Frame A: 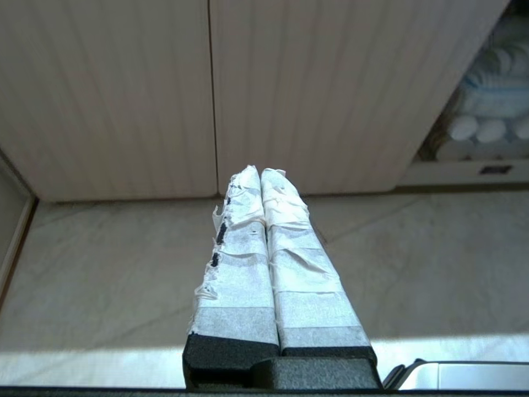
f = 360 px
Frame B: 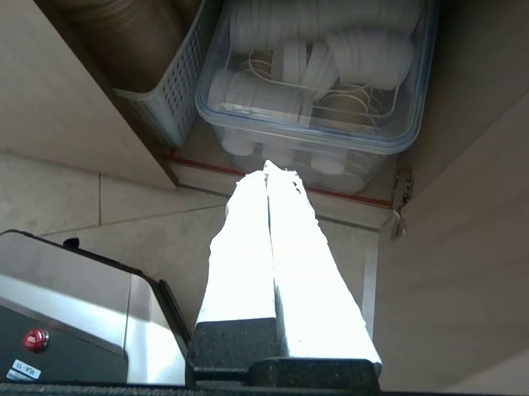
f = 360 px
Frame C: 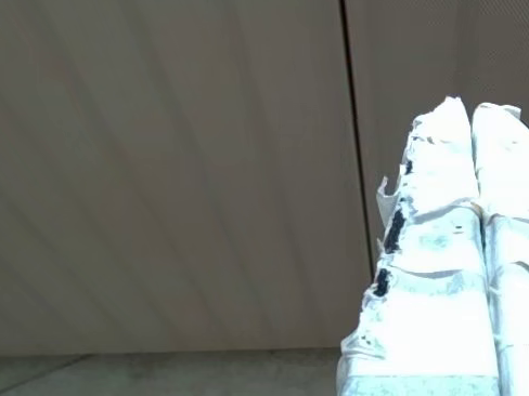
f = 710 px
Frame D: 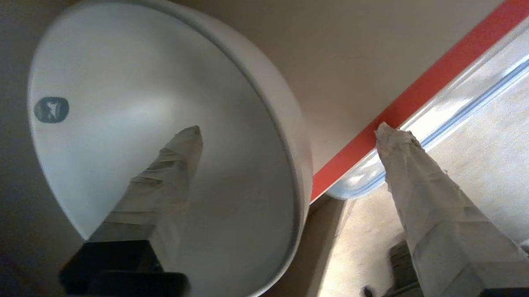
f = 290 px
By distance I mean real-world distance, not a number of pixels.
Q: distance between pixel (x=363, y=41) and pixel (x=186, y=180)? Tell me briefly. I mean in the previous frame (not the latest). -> Looks like 17.3 cm.
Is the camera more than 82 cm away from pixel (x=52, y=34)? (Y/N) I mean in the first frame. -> N.
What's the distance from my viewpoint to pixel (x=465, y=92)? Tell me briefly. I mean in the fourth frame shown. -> Roughly 27.6 cm from the viewpoint.
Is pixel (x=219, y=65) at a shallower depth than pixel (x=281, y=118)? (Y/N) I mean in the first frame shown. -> Y.
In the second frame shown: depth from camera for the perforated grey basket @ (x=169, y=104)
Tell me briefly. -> Estimated at 60.3 cm.
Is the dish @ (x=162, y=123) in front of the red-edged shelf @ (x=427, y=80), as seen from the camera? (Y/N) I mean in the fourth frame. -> N.
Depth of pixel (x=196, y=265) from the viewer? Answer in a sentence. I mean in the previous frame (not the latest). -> Its depth is about 58.2 cm.
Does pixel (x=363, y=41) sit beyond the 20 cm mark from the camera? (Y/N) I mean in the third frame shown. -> Y.
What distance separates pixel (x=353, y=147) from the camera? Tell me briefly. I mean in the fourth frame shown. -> 14.0 cm.
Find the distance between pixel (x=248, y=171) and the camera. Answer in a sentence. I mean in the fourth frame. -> I'd estimate 15.7 cm.
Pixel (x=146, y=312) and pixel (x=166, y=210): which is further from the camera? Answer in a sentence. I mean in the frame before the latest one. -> Pixel (x=146, y=312) is further away.
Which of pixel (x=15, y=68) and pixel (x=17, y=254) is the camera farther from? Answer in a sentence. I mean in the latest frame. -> Pixel (x=17, y=254) is the more distant one.
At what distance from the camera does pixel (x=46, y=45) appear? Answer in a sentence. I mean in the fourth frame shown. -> It's 10.4 cm away.
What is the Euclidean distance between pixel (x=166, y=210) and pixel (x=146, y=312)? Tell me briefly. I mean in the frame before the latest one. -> Around 19.2 cm.
